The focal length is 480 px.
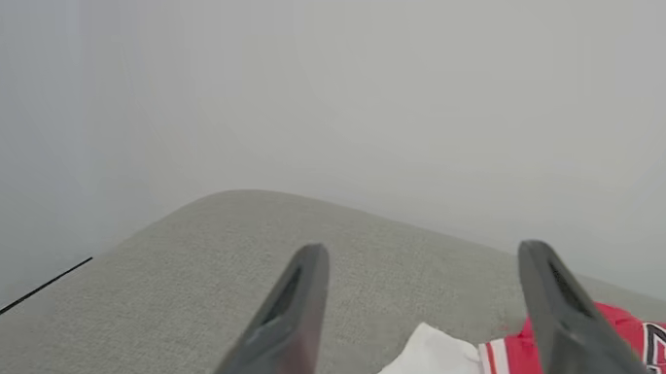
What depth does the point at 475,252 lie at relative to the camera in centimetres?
45.7

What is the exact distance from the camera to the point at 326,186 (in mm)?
668

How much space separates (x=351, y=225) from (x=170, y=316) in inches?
7.60

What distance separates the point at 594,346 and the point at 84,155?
0.864m

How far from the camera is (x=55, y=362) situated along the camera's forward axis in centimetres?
29.7

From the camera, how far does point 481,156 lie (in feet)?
1.916

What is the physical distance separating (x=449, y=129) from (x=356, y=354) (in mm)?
352

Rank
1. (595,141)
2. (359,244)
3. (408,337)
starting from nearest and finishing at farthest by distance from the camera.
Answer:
(408,337)
(359,244)
(595,141)

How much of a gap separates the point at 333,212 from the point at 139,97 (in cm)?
37.8

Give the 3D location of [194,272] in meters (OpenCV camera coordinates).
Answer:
(-0.102, 0.065, 0.386)

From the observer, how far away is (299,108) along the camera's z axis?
64.0 centimetres

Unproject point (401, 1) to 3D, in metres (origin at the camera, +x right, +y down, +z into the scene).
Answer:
(0.079, -0.217, 0.551)

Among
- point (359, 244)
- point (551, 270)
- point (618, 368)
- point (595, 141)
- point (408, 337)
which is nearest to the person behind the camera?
point (618, 368)

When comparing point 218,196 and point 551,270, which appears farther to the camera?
point 218,196

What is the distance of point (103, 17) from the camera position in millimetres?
697

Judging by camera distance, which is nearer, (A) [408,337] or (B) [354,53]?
(A) [408,337]

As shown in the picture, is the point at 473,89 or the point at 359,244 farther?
the point at 473,89

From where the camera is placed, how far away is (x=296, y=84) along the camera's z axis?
630 mm

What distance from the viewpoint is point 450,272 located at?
1.353ft

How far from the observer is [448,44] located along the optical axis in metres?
0.551

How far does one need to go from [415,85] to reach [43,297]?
41.9 centimetres

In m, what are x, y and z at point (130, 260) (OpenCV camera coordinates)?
(-0.152, 0.057, 0.399)

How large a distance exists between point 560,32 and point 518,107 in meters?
0.098
